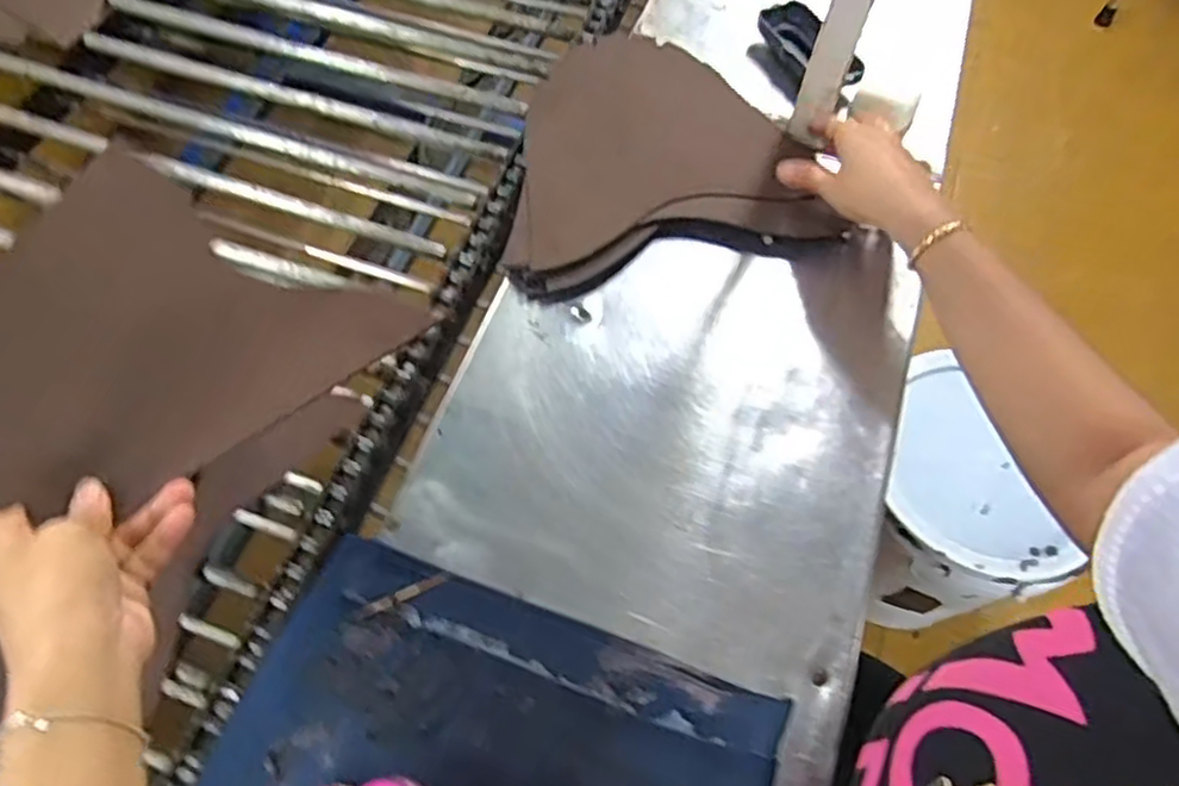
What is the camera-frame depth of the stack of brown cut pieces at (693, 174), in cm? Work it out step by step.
Edge pixels: (513, 226), (845, 226)
Real size across the view ≈ 27.4 cm
Apparent size = 845 - 513 = 332 px
Focal length ≈ 780 px
Distance from the camera = focal length * real size / apparent size = 780 * 27.4 / 332 = 64.4 cm
